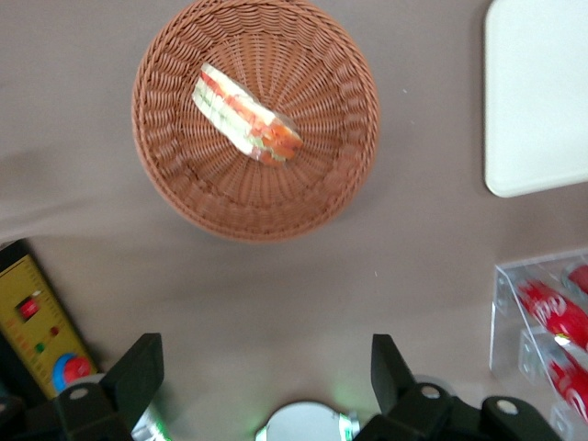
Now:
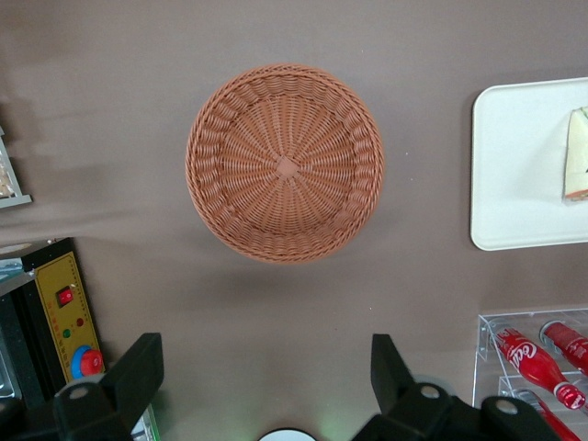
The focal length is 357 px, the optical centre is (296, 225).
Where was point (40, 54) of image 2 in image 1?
out of view
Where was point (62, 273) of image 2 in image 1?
[18, 283]
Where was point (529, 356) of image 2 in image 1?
[557, 311]
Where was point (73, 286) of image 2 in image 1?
[36, 294]
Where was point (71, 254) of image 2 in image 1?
[26, 258]
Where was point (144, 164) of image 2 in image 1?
[89, 143]
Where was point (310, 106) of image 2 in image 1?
[280, 43]
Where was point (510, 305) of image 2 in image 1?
[530, 252]
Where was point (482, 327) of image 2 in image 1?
[500, 279]
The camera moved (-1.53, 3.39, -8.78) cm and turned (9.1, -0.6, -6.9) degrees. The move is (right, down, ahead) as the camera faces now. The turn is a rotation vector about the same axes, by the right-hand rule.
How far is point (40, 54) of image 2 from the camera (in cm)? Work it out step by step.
Same point in image 1: out of view, so can't triangulate
Estimated depth ≈ 54.2 cm
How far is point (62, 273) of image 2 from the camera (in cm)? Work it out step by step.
Same point in image 1: (18, 283)
Lens distortion: small
Corrected for the turn = (18, 283) rotated by (-9.1, 0.6, 6.9) degrees = (7, 307)
Parallax in x = 7 - 62 = -55 px
Pixels from centre = 7 - 296 = -289 px
Depth = (focal length · move right - pixels from centre · move ahead) / parallax = (357 · (-1.53) - (-289) · (-8.78)) / (-55) = (-546.21 - 2537.42) / (-55) = -3083.63 / (-55) = 56.1 cm
